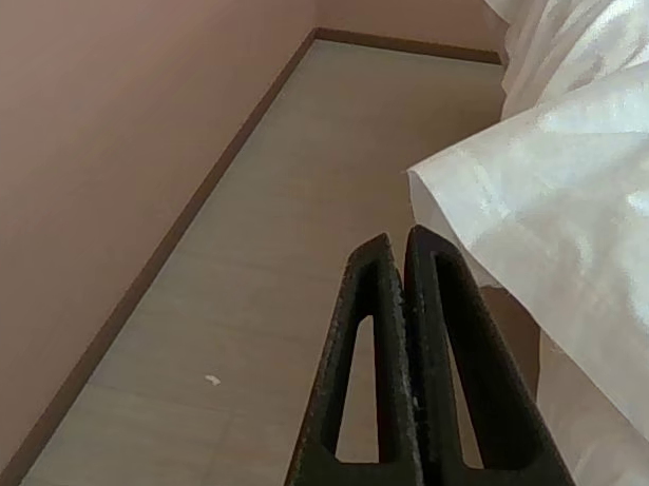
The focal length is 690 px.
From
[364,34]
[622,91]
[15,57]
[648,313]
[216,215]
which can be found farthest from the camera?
[364,34]

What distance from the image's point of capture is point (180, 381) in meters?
1.189

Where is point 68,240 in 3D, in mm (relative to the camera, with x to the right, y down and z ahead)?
(-396, -1, 1072)

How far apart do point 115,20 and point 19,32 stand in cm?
24.8

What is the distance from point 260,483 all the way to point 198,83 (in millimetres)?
874

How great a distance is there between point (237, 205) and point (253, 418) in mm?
629

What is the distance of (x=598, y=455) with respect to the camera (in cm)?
47.8

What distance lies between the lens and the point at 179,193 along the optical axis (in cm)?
149.9

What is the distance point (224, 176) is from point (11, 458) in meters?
0.898

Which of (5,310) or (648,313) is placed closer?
(648,313)

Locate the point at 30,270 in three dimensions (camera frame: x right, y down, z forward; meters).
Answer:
(-0.417, 0.041, 0.980)

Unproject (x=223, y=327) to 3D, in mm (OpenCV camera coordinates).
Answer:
(-192, 162, 1300)

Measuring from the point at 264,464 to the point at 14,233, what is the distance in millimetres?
500

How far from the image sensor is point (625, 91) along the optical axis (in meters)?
0.635

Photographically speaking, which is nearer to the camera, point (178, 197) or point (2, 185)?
point (2, 185)

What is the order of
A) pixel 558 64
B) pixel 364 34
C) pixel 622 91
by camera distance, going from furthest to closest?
pixel 364 34
pixel 558 64
pixel 622 91

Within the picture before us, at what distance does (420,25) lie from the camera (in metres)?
2.496

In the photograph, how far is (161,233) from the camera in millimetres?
1438

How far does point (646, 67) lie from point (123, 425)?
907 mm

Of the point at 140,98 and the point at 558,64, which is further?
the point at 140,98

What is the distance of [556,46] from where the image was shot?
1058 millimetres

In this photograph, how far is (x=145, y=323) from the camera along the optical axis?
1.302m

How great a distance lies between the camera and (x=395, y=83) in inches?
87.06
